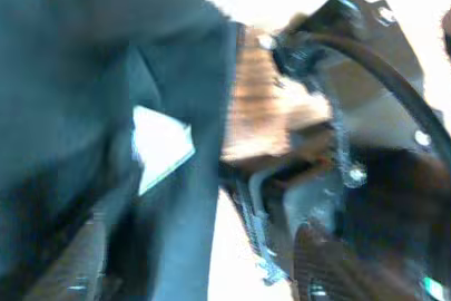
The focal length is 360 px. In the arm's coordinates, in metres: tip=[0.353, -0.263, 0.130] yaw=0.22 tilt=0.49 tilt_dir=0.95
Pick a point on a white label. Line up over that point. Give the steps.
White label: at (164, 148)
Where the gripper would land: (116, 128)
Gap right in the image ≈ 0.030 m
Gap up in the image ≈ -0.014 m
Image right, in the arm's axes = (cos(yaw), sin(yaw)) = (cos(0.22), sin(0.22)) = (0.976, 0.218)
Image up, in the arm's axes = (-sin(yaw), cos(yaw)) = (-0.218, 0.976)
Move = gap right · image right + gap up · image up = 0.030 · (0.976, 0.218) + (-0.014) · (-0.218, 0.976) = (0.032, -0.007) m
New position = tip + move = (0.353, -0.263) + (0.032, -0.007) = (0.385, -0.270) m
Distance to move = √(0.032² + (-0.007)²) = 0.033 m
Already lined up (within 0.02 m)? 0.033 ≥ 0.02, so no
